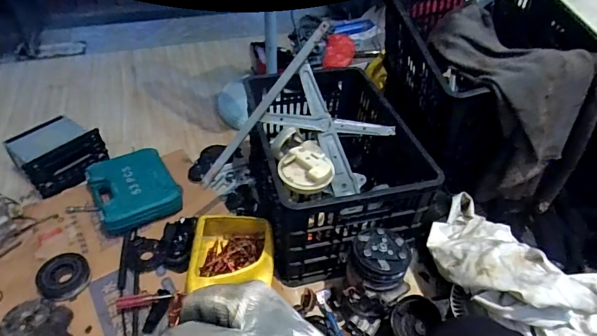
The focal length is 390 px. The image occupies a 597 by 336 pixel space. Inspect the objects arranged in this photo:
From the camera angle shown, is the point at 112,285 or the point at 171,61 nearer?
the point at 112,285

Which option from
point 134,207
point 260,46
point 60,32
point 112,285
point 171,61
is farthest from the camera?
point 60,32

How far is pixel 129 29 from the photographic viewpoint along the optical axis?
78.15 inches

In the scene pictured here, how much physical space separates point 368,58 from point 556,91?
0.801 metres

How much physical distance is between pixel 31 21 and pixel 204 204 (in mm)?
1517

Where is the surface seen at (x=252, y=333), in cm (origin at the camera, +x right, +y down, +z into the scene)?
(-3.2, 11.5, 27.5)

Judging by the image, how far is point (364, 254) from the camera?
754 mm

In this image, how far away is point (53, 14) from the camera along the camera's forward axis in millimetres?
1939

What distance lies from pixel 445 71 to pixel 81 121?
1205mm

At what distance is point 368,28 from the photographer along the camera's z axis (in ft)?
5.533

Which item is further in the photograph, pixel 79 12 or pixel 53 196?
pixel 79 12

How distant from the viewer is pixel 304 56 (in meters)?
0.892

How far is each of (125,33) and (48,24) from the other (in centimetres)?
36.3

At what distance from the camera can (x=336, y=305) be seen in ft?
2.832

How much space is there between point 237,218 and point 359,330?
1.200ft

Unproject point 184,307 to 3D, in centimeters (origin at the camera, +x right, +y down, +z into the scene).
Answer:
(-8.3, 10.1, 28.6)

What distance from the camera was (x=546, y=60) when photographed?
77.4 cm

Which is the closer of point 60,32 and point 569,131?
point 569,131

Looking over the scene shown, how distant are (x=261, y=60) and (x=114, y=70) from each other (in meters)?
0.692

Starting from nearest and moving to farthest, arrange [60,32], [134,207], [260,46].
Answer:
[134,207] < [260,46] < [60,32]

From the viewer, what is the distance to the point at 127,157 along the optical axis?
1.146 meters

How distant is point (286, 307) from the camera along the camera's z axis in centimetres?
29.5

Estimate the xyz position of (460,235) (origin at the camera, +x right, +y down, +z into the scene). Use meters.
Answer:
(0.384, 0.160, 0.933)
